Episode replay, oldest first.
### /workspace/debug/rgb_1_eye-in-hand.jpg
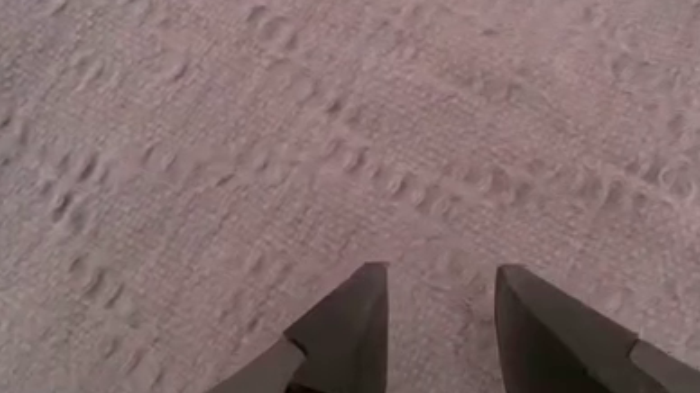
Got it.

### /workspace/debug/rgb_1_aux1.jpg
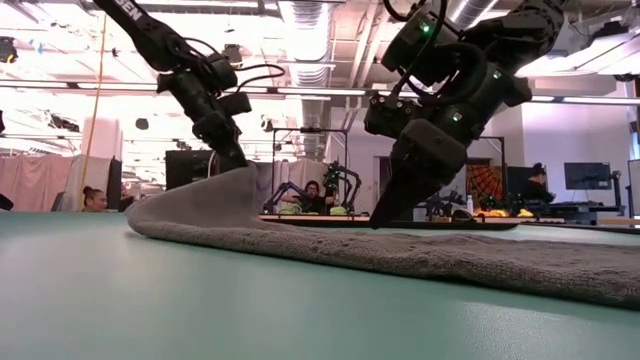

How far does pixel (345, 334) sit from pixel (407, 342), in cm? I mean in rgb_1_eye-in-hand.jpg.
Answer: about 5.2 centimeters
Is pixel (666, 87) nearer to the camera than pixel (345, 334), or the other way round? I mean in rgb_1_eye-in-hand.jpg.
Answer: pixel (345, 334)
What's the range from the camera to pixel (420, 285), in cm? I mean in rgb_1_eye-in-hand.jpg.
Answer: about 12.8 centimeters
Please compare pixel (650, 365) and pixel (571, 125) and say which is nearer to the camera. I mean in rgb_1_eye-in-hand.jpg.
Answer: pixel (650, 365)
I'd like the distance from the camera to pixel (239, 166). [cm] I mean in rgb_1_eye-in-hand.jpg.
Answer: about 14.3 centimeters
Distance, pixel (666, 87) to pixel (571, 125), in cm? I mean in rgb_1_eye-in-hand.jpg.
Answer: about 2.5 centimeters
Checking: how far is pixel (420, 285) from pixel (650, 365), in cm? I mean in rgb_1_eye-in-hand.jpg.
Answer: about 6.5 centimeters
